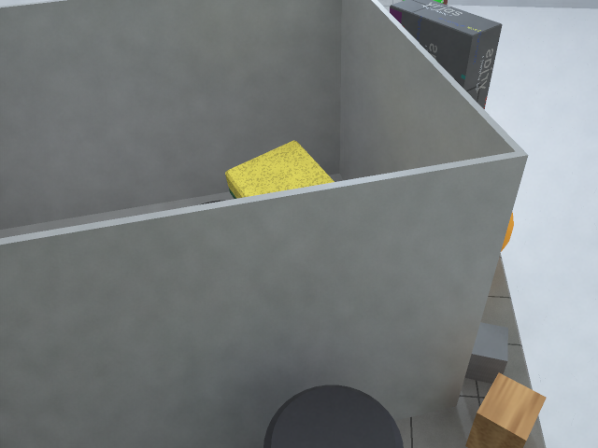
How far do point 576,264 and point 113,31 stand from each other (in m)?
1.575

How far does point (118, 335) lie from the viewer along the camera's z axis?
0.270 m

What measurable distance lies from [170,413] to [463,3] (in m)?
3.439

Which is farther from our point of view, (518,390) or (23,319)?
(518,390)

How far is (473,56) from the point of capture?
451 mm

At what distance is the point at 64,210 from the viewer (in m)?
0.565

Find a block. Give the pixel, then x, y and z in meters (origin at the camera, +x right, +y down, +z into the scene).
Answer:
[489, 353], at (0.138, 0.094, 0.394)

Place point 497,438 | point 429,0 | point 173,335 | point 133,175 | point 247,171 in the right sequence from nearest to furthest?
point 173,335, point 497,438, point 247,171, point 429,0, point 133,175

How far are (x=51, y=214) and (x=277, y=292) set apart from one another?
382 millimetres

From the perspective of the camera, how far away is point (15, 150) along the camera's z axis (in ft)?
1.676

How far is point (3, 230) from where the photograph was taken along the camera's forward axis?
0.562 m

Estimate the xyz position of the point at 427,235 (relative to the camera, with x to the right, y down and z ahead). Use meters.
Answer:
(0.064, 0.006, 0.273)

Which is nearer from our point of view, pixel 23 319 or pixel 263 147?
pixel 23 319

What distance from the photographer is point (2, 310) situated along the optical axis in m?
0.243

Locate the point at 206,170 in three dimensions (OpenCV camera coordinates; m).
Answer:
(-0.097, -0.056, 0.572)

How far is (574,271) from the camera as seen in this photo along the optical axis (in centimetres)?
162.7

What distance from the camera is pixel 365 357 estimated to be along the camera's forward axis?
1.084 ft

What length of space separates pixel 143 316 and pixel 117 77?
0.974 ft
